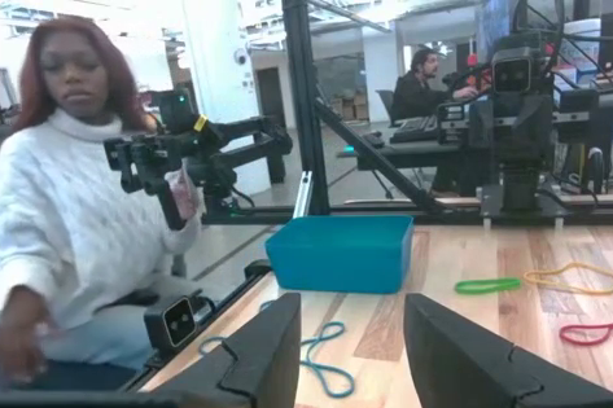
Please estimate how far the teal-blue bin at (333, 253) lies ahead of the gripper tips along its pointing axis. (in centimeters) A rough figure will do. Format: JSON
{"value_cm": 39}

